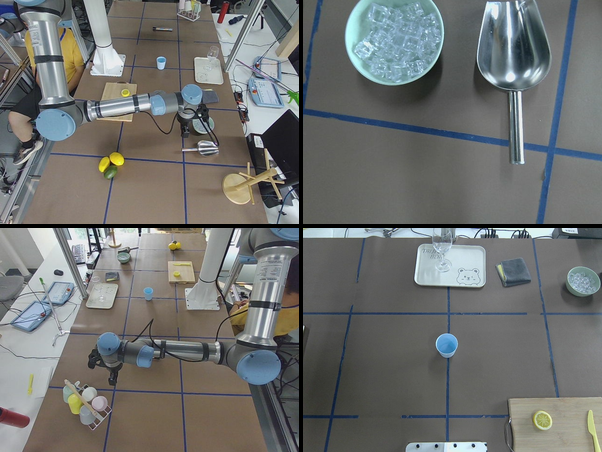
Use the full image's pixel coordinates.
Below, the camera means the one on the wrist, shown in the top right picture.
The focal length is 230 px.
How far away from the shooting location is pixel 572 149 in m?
0.332

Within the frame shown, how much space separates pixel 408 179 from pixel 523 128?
193 millimetres

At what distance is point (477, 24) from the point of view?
346 mm

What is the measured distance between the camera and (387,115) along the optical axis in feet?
1.175

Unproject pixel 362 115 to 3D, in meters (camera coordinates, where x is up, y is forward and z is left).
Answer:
(-0.006, 0.362, 0.145)

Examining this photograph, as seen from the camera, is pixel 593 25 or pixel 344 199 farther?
pixel 344 199

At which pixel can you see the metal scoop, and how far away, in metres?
(514,47), 0.312 metres

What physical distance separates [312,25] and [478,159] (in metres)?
0.348

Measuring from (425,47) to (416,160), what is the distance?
0.563 ft

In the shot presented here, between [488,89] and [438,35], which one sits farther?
[488,89]

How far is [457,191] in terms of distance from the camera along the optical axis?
1.136ft

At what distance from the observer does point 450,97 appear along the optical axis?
1.146 feet

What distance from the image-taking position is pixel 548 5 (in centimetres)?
33.7

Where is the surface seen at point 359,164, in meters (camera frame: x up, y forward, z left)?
(-0.083, 0.361, 0.149)

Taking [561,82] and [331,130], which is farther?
[331,130]

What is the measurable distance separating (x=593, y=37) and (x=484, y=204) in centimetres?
29.8

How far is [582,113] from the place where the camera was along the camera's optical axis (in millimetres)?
331

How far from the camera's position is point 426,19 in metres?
0.313
